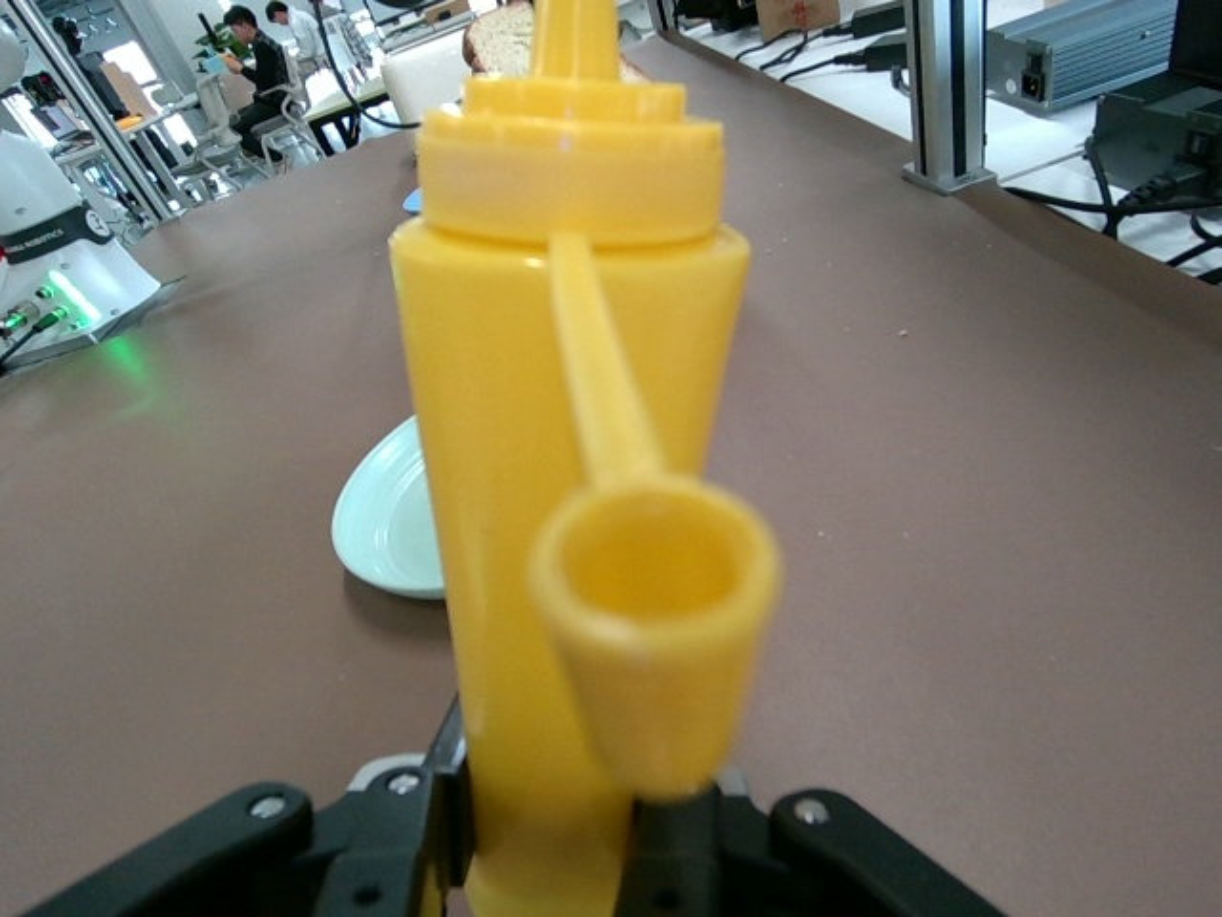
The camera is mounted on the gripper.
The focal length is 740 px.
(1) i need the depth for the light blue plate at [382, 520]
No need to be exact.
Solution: 0.44 m.
